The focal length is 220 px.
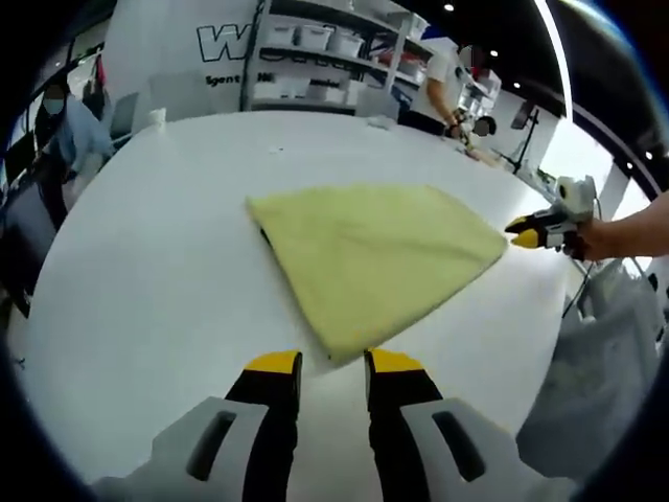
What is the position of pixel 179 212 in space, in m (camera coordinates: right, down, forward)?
(-0.202, -0.048, 0.226)

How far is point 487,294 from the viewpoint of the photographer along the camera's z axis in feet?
0.75

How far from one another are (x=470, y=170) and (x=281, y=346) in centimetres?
90.0

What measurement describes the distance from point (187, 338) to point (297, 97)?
2.46 m

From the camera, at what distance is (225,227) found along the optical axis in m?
0.22

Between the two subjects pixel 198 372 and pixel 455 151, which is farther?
pixel 455 151

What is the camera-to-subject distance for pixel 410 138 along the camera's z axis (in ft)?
2.90

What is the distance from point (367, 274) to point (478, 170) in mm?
903

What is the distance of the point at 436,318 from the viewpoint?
0.630 feet

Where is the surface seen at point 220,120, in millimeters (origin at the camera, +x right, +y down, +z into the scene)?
(-425, -465, 614)

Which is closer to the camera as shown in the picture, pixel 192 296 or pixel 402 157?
pixel 192 296

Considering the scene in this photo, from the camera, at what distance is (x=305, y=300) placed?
0.18 m

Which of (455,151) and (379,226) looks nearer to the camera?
(379,226)

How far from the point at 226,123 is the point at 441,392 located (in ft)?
2.71

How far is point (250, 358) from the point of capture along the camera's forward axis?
135 mm

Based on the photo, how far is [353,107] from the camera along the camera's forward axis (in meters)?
2.03

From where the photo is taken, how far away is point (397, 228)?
28.3 cm
